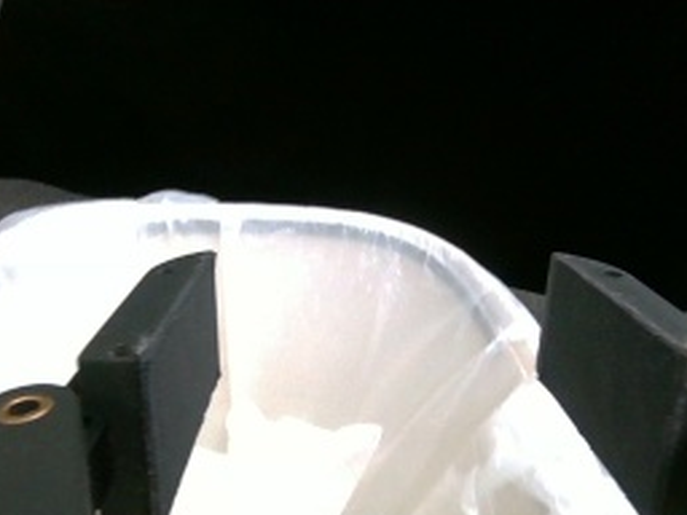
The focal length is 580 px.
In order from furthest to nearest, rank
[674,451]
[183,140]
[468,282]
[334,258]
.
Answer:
[183,140], [334,258], [468,282], [674,451]

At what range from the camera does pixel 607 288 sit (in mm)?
87

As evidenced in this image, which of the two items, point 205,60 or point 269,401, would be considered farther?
point 205,60

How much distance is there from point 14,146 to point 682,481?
133.6 centimetres

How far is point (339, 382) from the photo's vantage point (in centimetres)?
25.1

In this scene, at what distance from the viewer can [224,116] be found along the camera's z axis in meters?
1.099

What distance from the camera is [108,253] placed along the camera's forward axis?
0.236 m

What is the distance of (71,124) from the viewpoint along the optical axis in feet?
3.713

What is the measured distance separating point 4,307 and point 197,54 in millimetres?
916

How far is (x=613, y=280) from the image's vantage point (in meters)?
0.090

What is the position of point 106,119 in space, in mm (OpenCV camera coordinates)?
(-463, -270, 1121)

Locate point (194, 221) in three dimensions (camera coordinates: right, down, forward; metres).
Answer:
(-0.063, -0.015, 0.244)

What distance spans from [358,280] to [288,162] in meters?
0.924

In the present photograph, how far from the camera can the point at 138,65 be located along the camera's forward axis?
1051 millimetres

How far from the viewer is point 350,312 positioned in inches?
9.84

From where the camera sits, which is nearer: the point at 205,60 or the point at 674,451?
the point at 674,451

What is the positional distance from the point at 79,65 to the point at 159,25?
183 millimetres

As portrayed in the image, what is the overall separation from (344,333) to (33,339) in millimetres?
123

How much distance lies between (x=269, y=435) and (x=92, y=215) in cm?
11.7

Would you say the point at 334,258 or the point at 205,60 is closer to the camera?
the point at 334,258

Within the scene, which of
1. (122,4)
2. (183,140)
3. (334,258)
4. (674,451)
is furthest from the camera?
(183,140)

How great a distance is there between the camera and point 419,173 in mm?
1143

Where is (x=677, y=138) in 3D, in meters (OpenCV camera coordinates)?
(0.609, -0.218, 1.070)
